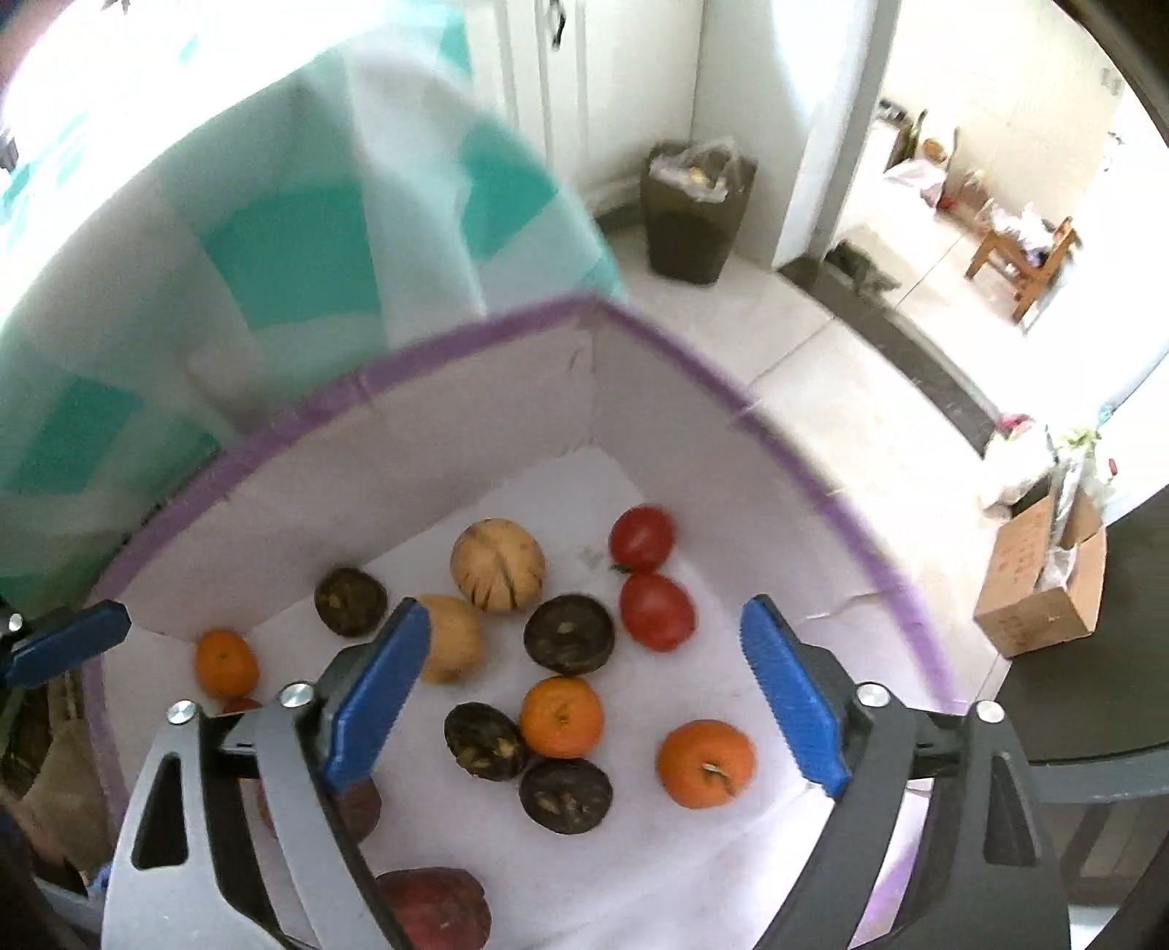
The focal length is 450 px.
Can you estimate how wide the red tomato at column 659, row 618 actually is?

1.3 inches

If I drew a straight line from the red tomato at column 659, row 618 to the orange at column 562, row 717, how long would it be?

2.5 inches

